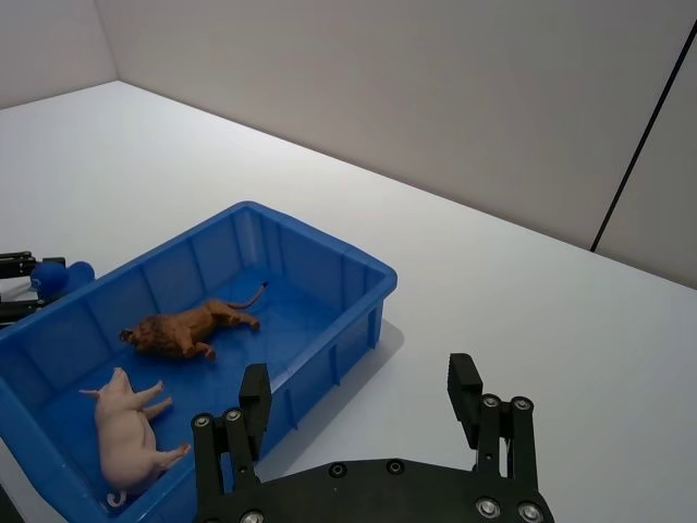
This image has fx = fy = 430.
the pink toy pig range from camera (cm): 25.1
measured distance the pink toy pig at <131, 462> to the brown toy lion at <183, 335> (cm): 10.2
